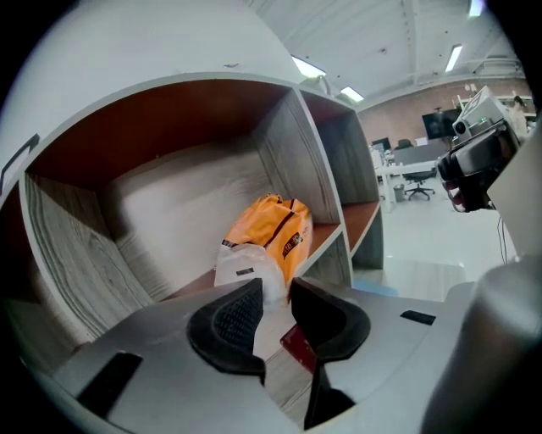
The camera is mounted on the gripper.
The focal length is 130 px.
Work out how far the point at (x=188, y=206) is from the point at (x=377, y=274). I need it in inches. Leave out the unit.
=> 24.1
Can you tell how far the point at (x=196, y=277) is from the camera (inches)? Leave out the unit.
=> 7.2
What's the distance to the point at (x=377, y=274) from the camera position (inches)? Leave out the unit.
=> 15.1
What's the camera depth reading for the point at (x=192, y=219) (inches)? Leave out the unit.
=> 7.3
